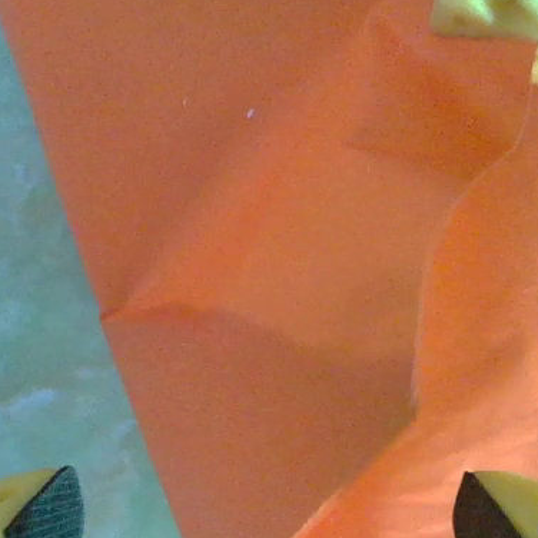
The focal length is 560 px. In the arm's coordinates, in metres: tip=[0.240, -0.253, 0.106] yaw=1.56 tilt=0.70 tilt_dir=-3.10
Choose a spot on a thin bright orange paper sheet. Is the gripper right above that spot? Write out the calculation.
Thin bright orange paper sheet: pixel (387, 271)
Where the gripper would land: (280, 433)
Offset right in the image ~ 0.033 m
Offset up in the image ~ 0.050 m
Image right, in the arm's axes = (cos(yaw), sin(yaw)) = (cos(1.56), sin(1.56)) = (0.011, 1.000)
Image up, in the arm's axes = (-sin(yaw), cos(yaw)) = (-1.000, 0.011)
Move = offset right * image right + offset up * image up = 0.033 * (0.011, 1.000) + 0.050 * (-1.000, 0.011) = (-0.050, 0.034) m
Goal = tip + move = (0.240, -0.253) + (-0.050, 0.034) = (0.190, -0.219) m
Length of the move = sqrt((-0.050)**2 + 0.034**2) = 0.060 m
Lined up (within 0.02 m)? 0.060 >= 0.02, so no
